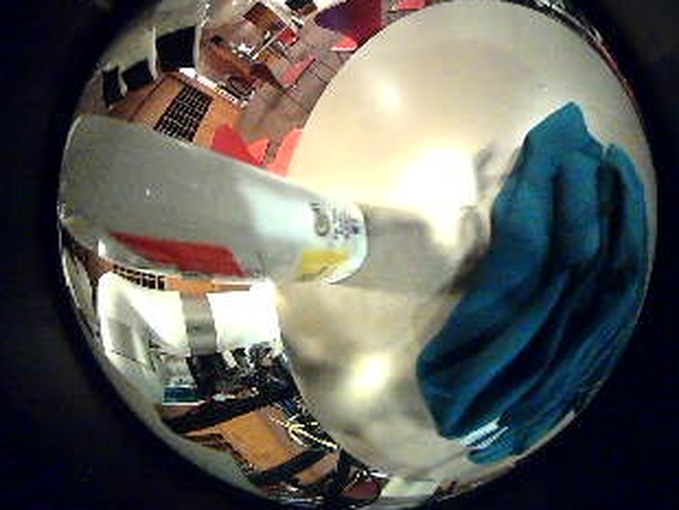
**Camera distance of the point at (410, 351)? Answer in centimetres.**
Approximately 10.8 centimetres.

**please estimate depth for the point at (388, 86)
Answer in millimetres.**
Approximately 112 millimetres.

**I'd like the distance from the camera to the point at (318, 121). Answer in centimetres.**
Approximately 16.8 centimetres.

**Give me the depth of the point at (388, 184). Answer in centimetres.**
Approximately 11.6 centimetres.

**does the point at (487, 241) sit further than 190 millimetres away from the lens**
No.

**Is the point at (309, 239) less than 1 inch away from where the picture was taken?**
No.

